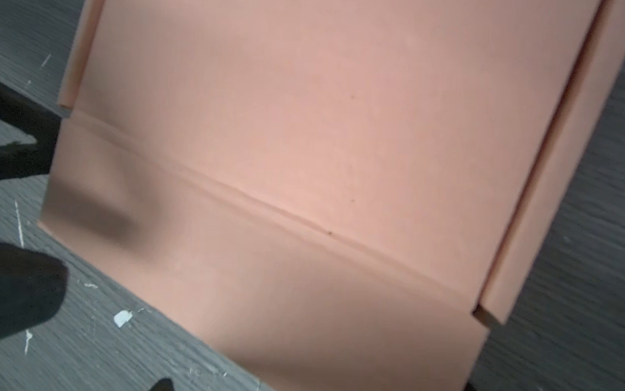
> The spot at (327, 196) or the spot at (101, 251): which one is farther away from the camera?
spot at (101, 251)
> The spot at (445, 117) or the spot at (585, 363): which one is farther away from the camera?
spot at (585, 363)
> what depth is the spot at (323, 46) at
(Unit: mm) Roughly is fine.
90
> Please estimate how far the spot at (445, 117) lies from the spot at (338, 11). (Unit: mm) Roughly is fine.
38
